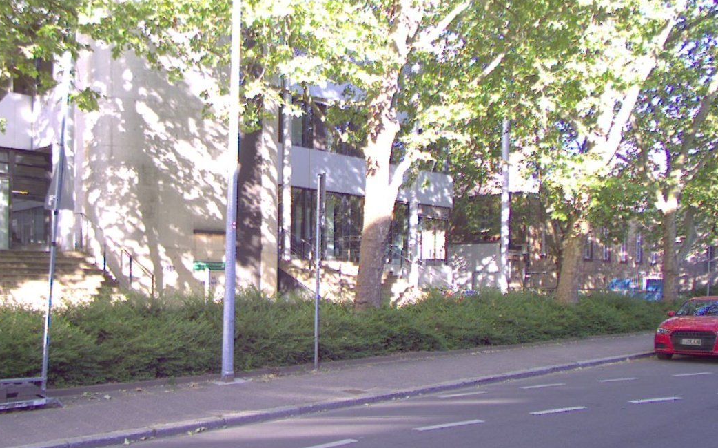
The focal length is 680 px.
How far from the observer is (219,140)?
20.4m

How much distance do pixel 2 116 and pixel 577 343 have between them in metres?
14.3

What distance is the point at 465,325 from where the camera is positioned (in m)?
15.6

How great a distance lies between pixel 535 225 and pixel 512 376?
4021 cm

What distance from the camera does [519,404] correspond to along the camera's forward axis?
926 centimetres

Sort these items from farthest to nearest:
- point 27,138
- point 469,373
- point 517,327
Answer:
point 27,138 > point 517,327 > point 469,373

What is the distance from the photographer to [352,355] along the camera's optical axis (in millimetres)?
12439

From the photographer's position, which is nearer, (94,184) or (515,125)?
(94,184)

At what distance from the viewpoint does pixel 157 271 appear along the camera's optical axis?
60.3ft

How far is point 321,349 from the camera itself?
11.9 metres

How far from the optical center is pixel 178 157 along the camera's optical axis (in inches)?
756

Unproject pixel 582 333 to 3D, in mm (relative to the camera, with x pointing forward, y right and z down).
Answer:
(19441, 5847, 2856)

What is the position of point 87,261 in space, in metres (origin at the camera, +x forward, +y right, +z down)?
(16.88, -7.04, 0.90)

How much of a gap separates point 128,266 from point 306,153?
533 inches

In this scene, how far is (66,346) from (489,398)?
5829 mm

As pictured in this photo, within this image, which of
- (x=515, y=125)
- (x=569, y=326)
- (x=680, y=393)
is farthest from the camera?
(x=515, y=125)

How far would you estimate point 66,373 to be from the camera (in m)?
8.33

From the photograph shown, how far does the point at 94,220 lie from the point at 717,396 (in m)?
14.5

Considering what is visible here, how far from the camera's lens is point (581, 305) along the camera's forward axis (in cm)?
2018

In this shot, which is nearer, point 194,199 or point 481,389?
point 481,389

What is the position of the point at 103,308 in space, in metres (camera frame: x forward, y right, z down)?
(10.26, -4.02, 1.27)

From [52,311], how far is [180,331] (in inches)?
77.9

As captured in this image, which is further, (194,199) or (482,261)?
(482,261)
